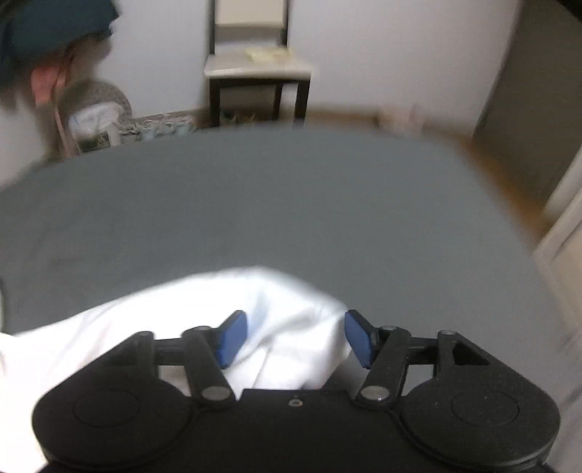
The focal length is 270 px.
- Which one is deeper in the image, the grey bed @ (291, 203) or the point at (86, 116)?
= point at (86, 116)
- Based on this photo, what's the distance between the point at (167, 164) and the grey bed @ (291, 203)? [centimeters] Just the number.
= 16.9
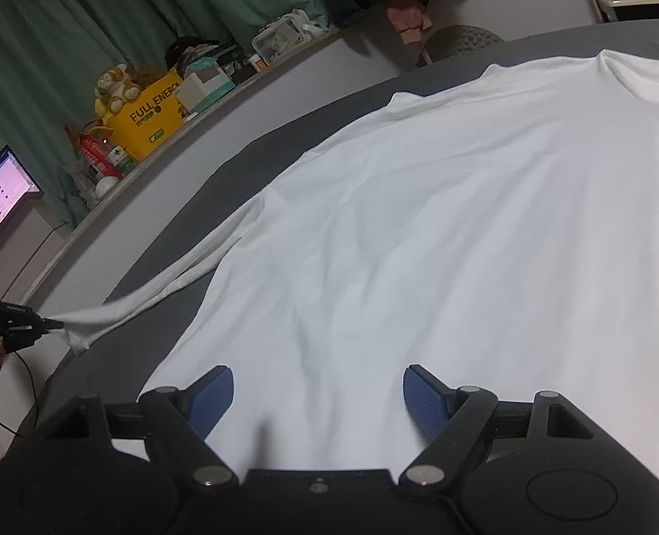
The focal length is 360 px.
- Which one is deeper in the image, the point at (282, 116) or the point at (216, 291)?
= point at (282, 116)
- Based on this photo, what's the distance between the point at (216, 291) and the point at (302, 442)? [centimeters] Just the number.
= 21.3
